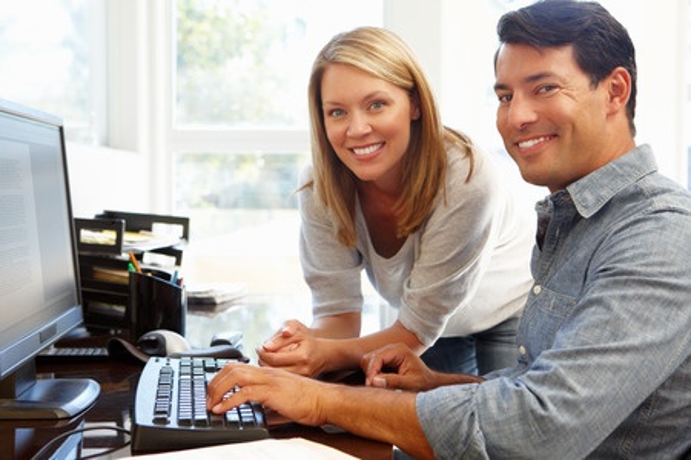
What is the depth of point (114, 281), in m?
1.761
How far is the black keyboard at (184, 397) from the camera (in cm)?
93.5
